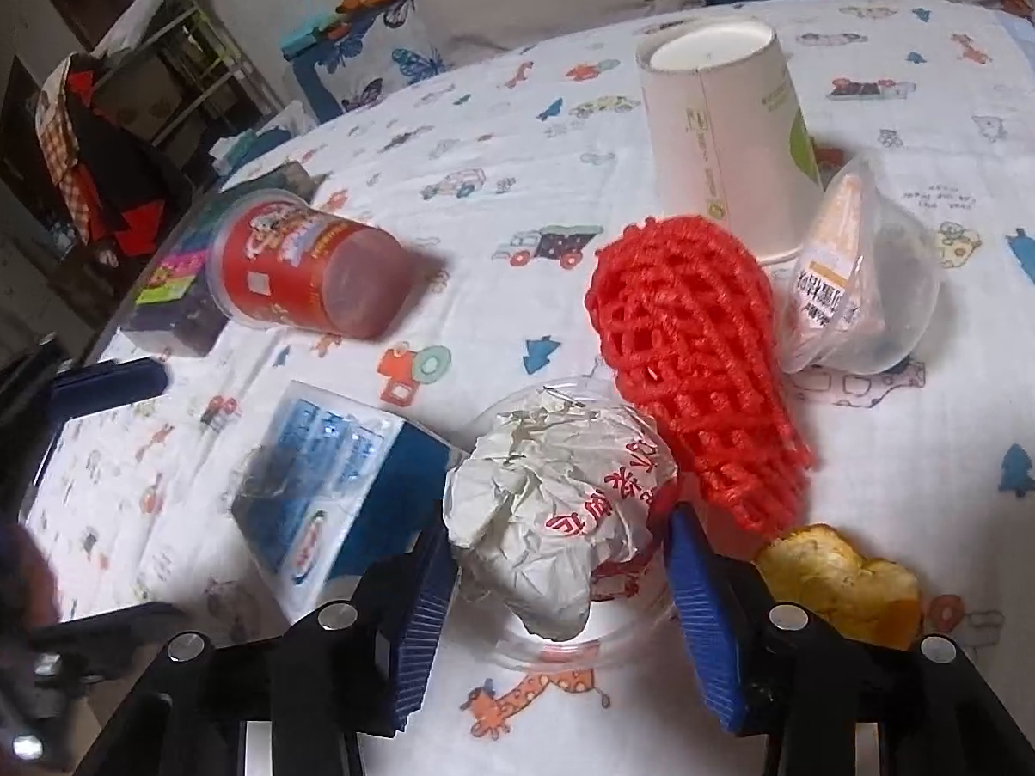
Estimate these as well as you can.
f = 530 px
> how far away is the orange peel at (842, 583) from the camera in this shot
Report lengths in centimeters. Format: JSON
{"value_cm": 10.8}
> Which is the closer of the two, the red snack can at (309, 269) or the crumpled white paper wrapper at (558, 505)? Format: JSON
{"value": "crumpled white paper wrapper"}
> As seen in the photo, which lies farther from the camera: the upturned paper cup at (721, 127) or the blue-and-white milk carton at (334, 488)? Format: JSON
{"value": "upturned paper cup"}
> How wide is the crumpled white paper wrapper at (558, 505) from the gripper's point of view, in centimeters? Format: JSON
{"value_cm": 4.3}
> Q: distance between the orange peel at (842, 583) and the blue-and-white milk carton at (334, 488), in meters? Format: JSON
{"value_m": 0.132}
